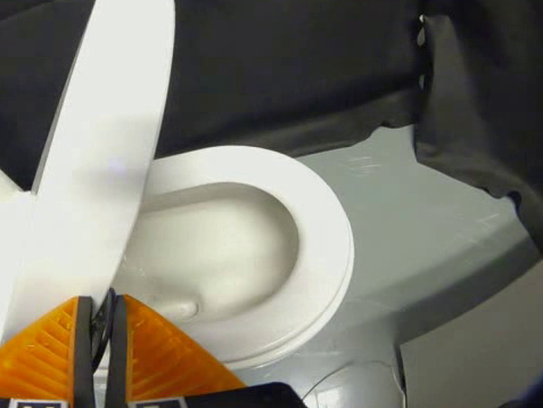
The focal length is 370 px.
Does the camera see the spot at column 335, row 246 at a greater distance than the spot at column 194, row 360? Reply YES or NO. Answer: YES
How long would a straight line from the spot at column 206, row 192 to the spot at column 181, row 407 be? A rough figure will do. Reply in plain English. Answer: My estimate is 47 cm.
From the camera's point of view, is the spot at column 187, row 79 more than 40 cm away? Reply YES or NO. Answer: YES
